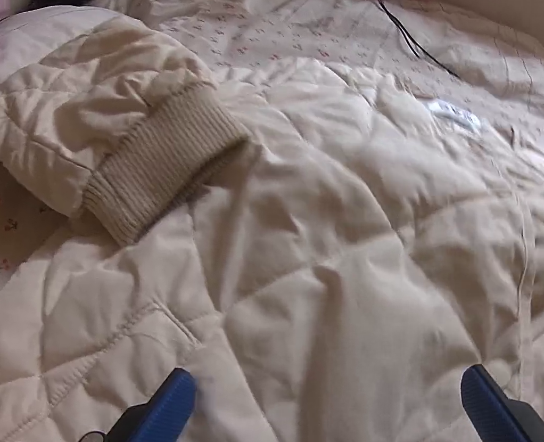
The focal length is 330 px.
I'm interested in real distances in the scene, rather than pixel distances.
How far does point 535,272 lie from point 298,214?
143 mm

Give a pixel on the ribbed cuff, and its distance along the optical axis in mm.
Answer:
(166, 163), 161 mm

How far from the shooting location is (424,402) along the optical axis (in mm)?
99

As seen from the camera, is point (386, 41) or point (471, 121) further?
point (386, 41)

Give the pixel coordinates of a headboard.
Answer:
(540, 2)

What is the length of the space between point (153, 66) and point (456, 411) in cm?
23.1

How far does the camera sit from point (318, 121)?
21.6cm

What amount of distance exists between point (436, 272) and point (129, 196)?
156mm

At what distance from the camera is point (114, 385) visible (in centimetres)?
10.8

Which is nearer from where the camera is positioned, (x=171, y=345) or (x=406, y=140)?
(x=171, y=345)

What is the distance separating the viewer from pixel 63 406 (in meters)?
0.101

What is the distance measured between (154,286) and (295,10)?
1.772ft

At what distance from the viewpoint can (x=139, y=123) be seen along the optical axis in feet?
0.536

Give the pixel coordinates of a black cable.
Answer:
(411, 40)

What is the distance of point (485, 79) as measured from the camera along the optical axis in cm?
43.9

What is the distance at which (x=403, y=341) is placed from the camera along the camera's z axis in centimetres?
11.4

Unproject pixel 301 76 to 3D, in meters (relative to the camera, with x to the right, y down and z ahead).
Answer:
(0.023, -0.137, 0.290)

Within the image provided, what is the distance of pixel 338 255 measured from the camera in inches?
5.46

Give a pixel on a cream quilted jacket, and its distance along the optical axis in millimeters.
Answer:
[353,263], 137 millimeters

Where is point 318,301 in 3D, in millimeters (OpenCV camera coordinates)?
(18, 31, 125)

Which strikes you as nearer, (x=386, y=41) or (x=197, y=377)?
(x=197, y=377)
